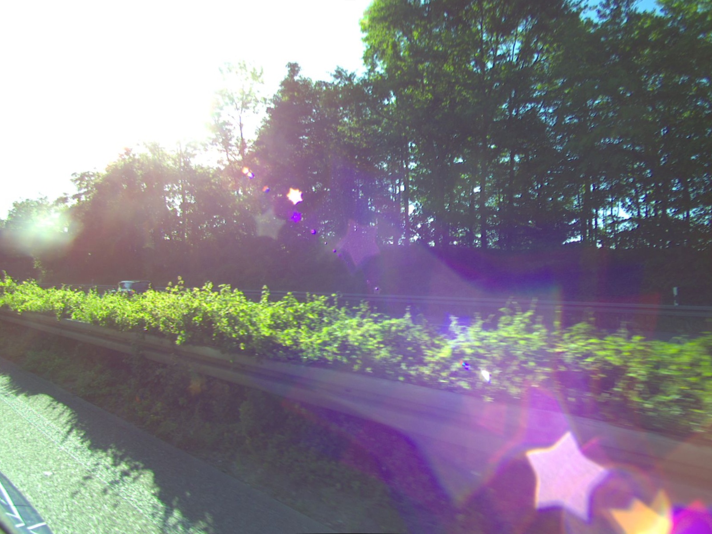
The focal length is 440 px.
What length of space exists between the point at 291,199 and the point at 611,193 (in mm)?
19508

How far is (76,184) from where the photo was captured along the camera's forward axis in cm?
6253

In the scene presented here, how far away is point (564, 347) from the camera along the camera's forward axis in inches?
415

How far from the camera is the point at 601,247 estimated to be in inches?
704

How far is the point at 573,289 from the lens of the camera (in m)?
18.5

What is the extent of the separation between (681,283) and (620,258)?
10.7 ft

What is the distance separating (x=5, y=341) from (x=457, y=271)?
1859 cm

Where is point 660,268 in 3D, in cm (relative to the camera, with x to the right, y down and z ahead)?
(1246, 5, 1828)

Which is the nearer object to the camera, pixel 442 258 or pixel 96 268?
pixel 442 258

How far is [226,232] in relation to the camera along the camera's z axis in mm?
36071

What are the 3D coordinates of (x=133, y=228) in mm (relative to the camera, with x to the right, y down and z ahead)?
(-21583, -3591, 42874)

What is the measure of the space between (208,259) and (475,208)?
24583 mm

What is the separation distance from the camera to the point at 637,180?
16180 mm

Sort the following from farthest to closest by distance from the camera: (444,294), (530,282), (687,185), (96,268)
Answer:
(96,268)
(444,294)
(530,282)
(687,185)

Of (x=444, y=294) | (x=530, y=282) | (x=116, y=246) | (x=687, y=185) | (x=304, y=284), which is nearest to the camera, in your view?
(x=687, y=185)

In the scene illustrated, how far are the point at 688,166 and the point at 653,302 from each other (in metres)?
5.08

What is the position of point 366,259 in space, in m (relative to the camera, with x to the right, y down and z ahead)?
(0.67, -0.50, 29.36)

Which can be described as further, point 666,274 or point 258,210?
point 258,210

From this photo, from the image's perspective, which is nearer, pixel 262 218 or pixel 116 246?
pixel 262 218

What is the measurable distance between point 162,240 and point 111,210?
6484 mm

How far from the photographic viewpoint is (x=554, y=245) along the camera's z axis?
19201mm

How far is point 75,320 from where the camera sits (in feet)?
23.1

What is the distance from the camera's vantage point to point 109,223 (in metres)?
40.9
